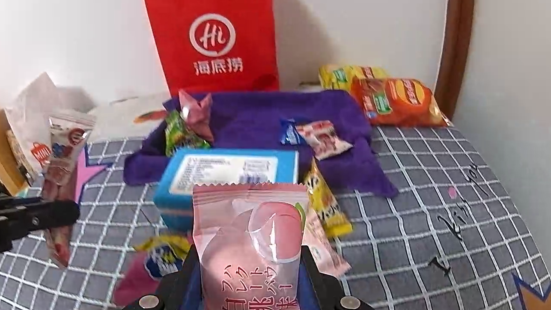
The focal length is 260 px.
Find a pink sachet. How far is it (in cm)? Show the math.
Position in the image: (248, 227)
Edges: (200, 266), (298, 263)
Apparent span = sqrt((298 - 200)^2 + (266 - 263)^2) = 98 px
Physical span ≈ 4.0 cm
Distance from the camera = focal length * physical span / apparent span = 260 * 4.0 / 98 = 10.6 cm
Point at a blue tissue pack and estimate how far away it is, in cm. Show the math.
Position in the image: (191, 167)
Edges: (154, 204), (272, 149)
Apparent span = sqrt((272 - 154)^2 + (204 - 149)^2) = 130 px
Physical span ≈ 15.0 cm
Distance from the camera = focal length * physical span / apparent span = 260 * 15.0 / 130 = 30.0 cm
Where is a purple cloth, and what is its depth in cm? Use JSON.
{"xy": [245, 120], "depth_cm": 46.7}
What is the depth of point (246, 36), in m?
0.417
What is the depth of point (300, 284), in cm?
9.7
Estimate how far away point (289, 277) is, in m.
0.101
